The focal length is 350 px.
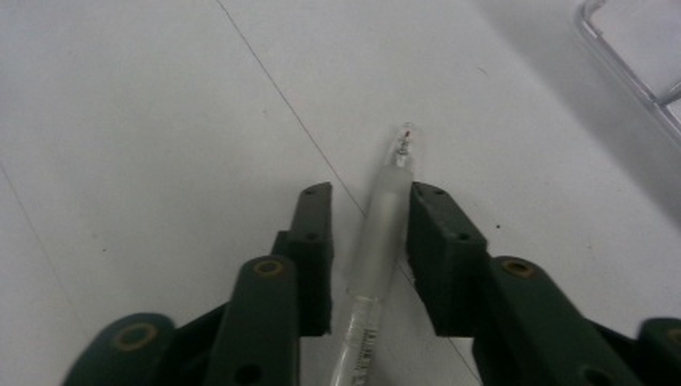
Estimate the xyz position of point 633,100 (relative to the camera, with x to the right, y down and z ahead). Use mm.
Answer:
(100, -31, 117)

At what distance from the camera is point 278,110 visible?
0.119 metres

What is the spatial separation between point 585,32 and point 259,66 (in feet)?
0.377

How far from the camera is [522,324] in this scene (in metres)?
0.054

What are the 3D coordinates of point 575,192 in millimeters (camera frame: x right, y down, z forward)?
(77, 0, 112)

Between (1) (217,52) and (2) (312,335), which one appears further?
(1) (217,52)

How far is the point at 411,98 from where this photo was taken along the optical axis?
11.9cm

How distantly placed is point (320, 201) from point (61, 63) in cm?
11.0

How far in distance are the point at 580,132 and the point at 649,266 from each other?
0.152 ft

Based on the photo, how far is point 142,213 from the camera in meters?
0.113

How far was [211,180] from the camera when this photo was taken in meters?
0.115

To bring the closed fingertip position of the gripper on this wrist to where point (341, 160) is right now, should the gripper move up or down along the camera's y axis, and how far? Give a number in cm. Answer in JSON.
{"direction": "up", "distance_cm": 1.9}

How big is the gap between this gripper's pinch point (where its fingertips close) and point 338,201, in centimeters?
1.1

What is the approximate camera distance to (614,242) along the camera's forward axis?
0.109 metres

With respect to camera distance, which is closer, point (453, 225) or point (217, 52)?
point (453, 225)

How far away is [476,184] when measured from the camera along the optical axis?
0.113 metres

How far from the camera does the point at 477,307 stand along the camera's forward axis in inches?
2.79

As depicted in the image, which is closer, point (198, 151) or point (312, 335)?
point (312, 335)

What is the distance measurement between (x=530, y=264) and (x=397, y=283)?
46mm

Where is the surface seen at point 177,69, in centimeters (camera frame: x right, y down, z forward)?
(-5.7, -4.3, 12.2)

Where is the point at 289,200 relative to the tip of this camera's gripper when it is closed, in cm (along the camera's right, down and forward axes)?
(-2.5, -0.6, 0.1)

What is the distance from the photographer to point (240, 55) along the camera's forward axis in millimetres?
122

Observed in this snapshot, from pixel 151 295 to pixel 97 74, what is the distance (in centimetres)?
7.9

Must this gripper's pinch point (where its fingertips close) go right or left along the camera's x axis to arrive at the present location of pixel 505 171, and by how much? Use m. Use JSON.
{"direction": "right", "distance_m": 0.045}

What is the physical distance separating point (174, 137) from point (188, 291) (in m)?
0.051
